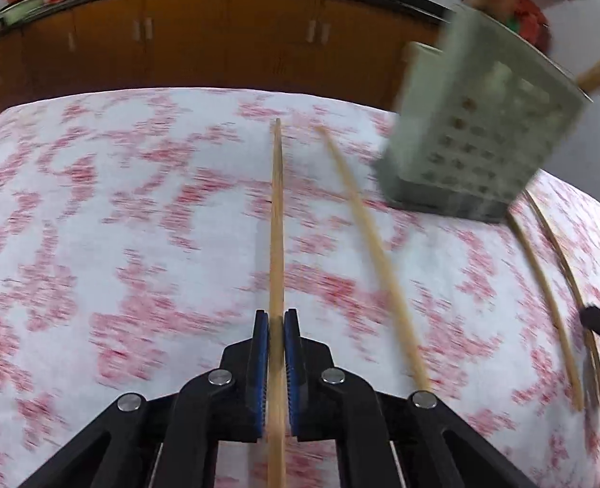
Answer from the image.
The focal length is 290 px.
farther of the point at (x=51, y=115) and the point at (x=494, y=384) ... the point at (x=51, y=115)
the point at (x=300, y=406) distance from the point at (x=280, y=5) ... 1317 millimetres
closer one (the point at (x=280, y=5), the point at (x=142, y=139)) ... the point at (x=142, y=139)
sensor-to-point at (x=89, y=247) distance ... 134 millimetres
the point at (x=300, y=406) vs the point at (x=125, y=72) nearer camera ... the point at (x=300, y=406)
